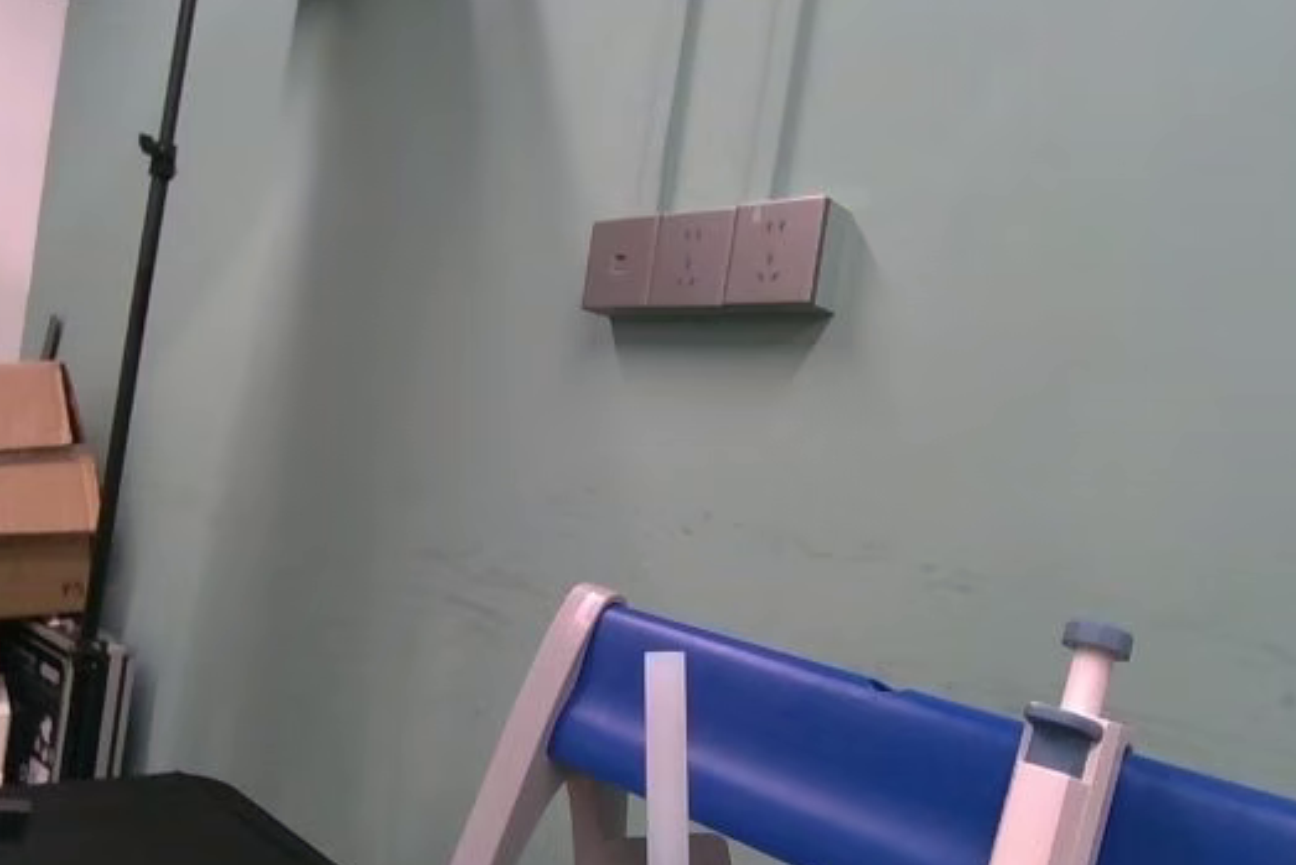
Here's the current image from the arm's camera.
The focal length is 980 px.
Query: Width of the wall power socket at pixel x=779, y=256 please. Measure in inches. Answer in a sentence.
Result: The physical width of the wall power socket at pixel x=779, y=256 comes out to 3.6 inches.
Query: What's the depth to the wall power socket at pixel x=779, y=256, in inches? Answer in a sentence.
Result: Relative to the camera, the wall power socket at pixel x=779, y=256 sits at a depth of 31.2 inches.
